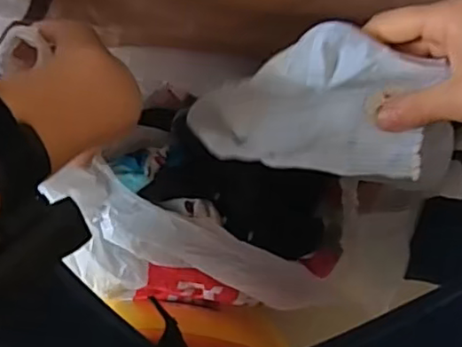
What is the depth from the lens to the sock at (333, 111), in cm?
40.9
